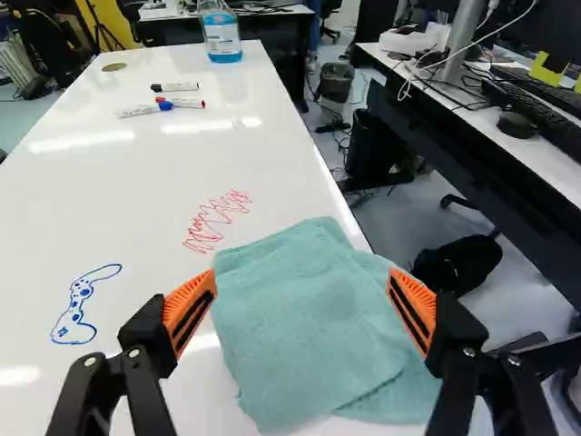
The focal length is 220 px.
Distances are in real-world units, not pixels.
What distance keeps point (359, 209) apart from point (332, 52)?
342.4 cm

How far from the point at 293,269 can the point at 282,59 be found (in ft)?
7.15

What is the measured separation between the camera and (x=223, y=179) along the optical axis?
0.36 metres

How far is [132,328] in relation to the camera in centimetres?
10.5

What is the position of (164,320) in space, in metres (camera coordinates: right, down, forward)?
(-0.074, 0.051, 0.118)

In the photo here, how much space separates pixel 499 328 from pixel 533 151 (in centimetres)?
92.0

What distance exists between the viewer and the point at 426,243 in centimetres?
123.8

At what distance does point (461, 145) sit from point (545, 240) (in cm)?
27.9

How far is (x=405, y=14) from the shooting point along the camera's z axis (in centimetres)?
425.4

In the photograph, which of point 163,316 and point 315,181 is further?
point 315,181

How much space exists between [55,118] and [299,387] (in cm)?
71.9

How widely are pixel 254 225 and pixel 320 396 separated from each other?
207 mm

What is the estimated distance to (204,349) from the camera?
0.682 feet

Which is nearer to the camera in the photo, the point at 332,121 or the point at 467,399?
the point at 467,399

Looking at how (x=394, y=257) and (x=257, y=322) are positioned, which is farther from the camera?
(x=394, y=257)

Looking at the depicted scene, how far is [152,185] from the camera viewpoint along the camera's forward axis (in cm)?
34.6

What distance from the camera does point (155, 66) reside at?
66.9cm

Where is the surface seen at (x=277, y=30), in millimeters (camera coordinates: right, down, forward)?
(-170, -1521, 1643)

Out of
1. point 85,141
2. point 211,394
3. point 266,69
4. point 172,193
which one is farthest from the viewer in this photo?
point 266,69

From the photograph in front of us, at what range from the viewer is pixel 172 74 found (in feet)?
2.07

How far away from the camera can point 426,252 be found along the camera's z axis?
1.01 m

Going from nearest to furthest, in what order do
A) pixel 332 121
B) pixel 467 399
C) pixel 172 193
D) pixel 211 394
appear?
pixel 467 399 → pixel 211 394 → pixel 172 193 → pixel 332 121

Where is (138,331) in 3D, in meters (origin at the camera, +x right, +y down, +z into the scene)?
(-0.079, 0.051, 0.105)
